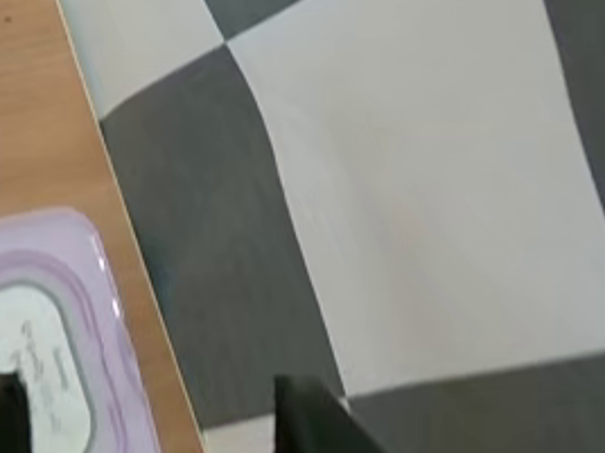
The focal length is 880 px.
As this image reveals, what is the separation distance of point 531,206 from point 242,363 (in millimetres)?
169

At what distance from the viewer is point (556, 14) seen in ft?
0.79

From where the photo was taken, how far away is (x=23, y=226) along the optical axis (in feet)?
0.91

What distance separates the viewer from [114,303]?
0.29m

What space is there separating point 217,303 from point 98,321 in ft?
0.32

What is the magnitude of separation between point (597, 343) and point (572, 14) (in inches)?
3.48

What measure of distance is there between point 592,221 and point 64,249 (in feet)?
0.54

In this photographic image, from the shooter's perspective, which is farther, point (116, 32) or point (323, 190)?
point (116, 32)

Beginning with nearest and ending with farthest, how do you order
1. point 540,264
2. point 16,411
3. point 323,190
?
point 16,411, point 540,264, point 323,190

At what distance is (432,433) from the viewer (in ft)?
1.03

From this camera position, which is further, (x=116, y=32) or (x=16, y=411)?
(x=116, y=32)

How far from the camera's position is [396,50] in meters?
0.30

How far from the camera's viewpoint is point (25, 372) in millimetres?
273

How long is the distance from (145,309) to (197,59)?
0.12m

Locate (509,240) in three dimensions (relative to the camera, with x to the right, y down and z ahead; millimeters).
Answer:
(61, 4, 263)

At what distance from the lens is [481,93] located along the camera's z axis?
26.7 centimetres

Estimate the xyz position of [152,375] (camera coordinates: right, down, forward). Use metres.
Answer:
(-0.067, 0.066, 0.390)

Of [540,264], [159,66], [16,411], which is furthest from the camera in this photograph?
[159,66]

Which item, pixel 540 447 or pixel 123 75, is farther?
pixel 123 75

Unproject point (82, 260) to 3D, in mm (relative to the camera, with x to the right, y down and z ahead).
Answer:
(-74, 11, 291)

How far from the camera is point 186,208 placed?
15.24 inches

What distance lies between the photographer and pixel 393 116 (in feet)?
0.99

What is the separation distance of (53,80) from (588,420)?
0.27m
